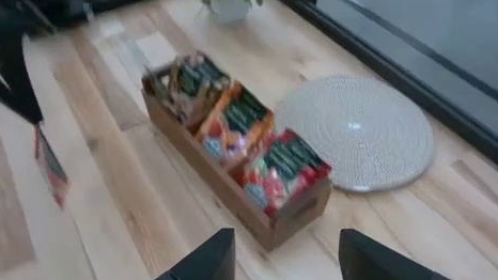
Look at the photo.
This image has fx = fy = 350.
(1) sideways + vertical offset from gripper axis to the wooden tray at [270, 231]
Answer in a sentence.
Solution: Go 0.5 centimetres right and 9.6 centimetres down.
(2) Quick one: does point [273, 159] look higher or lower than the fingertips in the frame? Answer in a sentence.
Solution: In the frame, point [273, 159] appears higher than the fingertips.
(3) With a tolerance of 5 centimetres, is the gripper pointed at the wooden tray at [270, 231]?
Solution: No.
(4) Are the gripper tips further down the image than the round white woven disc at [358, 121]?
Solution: Yes.
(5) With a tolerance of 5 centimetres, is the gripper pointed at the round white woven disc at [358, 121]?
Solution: No.
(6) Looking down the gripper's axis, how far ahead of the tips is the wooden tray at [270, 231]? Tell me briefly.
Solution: Looks like 18.1 centimetres.
